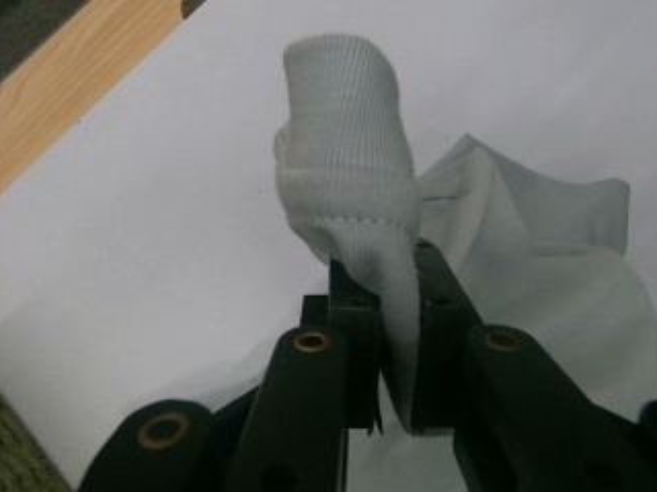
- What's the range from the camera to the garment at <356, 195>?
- 8.2 cm
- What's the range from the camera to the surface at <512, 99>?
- 32.0 cm
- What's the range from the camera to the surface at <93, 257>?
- 33.4 cm
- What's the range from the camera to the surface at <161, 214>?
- 33.4 cm
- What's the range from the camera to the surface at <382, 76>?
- 8.4 cm
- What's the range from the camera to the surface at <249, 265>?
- 32.1 cm
